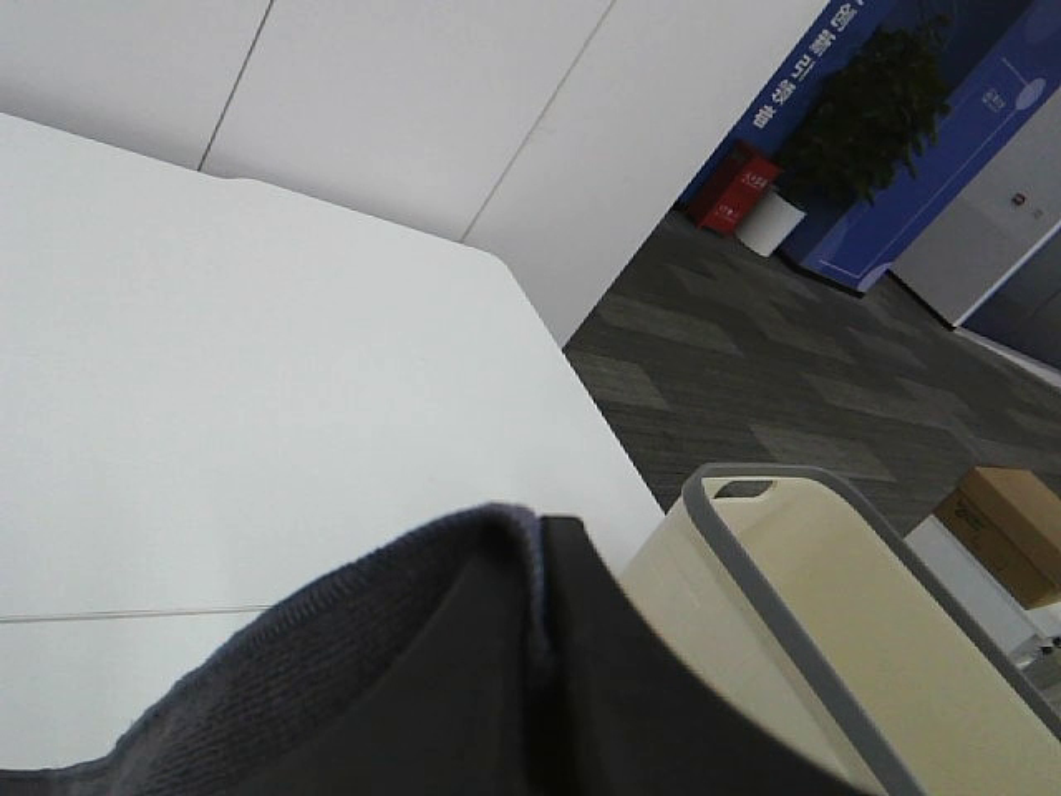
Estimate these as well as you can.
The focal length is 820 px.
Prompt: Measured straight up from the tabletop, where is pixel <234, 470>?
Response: about 0cm

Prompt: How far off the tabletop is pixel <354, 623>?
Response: about 36cm

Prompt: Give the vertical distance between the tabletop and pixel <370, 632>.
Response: about 36cm

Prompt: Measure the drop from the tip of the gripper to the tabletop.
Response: about 38cm

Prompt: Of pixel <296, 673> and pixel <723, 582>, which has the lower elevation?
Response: pixel <723, 582>

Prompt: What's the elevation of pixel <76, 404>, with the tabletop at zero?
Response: about 0cm

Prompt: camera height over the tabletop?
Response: about 46cm

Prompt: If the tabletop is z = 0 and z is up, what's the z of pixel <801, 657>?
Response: about 20cm

